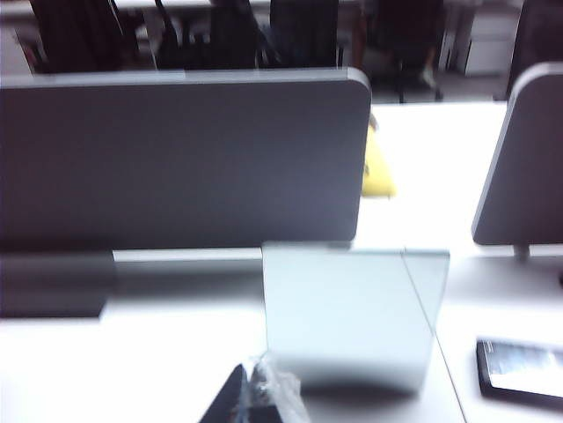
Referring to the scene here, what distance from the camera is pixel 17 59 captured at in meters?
2.923

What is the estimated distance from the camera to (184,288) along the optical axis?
27.33 inches

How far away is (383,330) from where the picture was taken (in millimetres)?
469

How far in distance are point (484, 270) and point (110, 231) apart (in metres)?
0.661

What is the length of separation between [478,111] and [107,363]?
124.0 centimetres

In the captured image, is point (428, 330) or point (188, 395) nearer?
point (428, 330)

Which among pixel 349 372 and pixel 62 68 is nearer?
pixel 349 372

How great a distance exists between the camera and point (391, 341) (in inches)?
18.83

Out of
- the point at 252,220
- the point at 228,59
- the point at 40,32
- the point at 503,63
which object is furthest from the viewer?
the point at 503,63

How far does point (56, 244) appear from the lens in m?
0.720

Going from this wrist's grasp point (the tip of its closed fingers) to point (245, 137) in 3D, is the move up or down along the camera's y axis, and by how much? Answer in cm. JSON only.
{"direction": "up", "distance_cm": 14.7}

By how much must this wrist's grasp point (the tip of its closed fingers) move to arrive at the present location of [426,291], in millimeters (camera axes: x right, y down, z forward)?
(161, 51, 342)

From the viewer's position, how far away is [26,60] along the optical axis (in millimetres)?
2875

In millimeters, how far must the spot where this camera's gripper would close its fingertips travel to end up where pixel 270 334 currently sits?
397

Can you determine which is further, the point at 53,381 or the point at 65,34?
the point at 65,34

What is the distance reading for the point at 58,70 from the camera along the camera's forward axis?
2714 millimetres

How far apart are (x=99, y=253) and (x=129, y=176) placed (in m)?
0.155

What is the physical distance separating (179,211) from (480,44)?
13.001ft

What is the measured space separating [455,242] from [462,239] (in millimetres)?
19

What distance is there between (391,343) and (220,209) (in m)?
0.349

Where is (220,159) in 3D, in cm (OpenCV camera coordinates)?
(-10.3, -8.0, 62.3)

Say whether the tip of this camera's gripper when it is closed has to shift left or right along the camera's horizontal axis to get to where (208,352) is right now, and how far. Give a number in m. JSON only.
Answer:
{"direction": "left", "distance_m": 0.105}

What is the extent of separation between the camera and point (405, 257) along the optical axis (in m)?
0.417

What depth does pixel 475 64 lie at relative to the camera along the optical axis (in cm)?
384.1

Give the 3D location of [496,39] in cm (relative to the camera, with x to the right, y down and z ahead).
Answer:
(193.8, -157.6, 370.6)

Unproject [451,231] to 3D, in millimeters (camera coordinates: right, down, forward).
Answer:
(329, 42, 800)

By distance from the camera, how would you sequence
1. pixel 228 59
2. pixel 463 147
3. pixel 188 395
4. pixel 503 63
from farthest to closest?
pixel 503 63 > pixel 228 59 > pixel 463 147 > pixel 188 395
